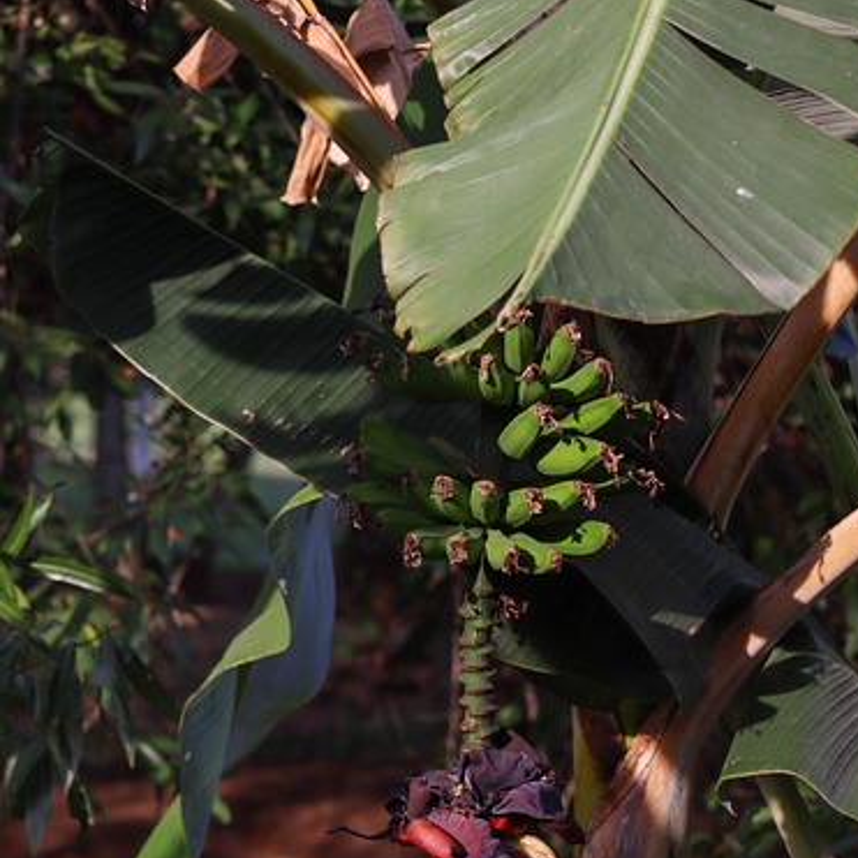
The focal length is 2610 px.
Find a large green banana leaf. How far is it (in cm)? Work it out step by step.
Pixel: (225, 324)
Opposite edges: (49, 200), (466, 440)
Apparent span = sqrt((466 - 49)^2 + (440 - 200)^2) = 481 px
True span ≈ 61.7 cm
Distance from the camera = focal length * true span / apparent span = 2610 * 61.7 / 481 = 334.8 cm
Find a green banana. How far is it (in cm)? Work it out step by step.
Pixel: (570, 537)
Opposite edges: (514, 542), (614, 535)
Apparent span = sqrt((614 - 514)^2 + (542 - 535)^2) = 100 px
True span ≈ 11.5 cm
Distance from the camera = focal length * true span / apparent span = 2610 * 11.5 / 100 = 300.1 cm
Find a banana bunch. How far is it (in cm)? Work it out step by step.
Pixel: (526, 470)
Opposite edges: (359, 523), (627, 396)
Apparent span = sqrt((627 - 359)^2 + (523 - 396)^2) = 297 px
True span ≈ 33.9 cm
Distance from the camera = focal length * true span / apparent span = 2610 * 33.9 / 297 = 297.9 cm
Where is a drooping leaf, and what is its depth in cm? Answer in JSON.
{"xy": [232, 715], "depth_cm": 341.9}
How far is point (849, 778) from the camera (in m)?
3.085
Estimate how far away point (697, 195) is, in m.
2.631
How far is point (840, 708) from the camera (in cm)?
317.8
